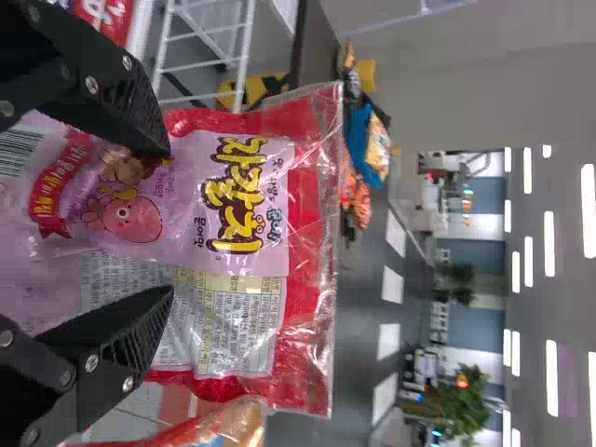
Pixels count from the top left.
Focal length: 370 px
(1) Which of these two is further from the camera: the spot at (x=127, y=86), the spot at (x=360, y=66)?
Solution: the spot at (x=360, y=66)
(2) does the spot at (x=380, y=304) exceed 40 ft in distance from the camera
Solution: no
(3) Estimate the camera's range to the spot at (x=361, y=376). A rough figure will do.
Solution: 15 ft
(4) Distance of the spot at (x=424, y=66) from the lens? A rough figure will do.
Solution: 5 ft
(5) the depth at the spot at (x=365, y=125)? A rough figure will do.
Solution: 4 ft
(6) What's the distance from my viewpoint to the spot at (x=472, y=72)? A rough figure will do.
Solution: 5 ft
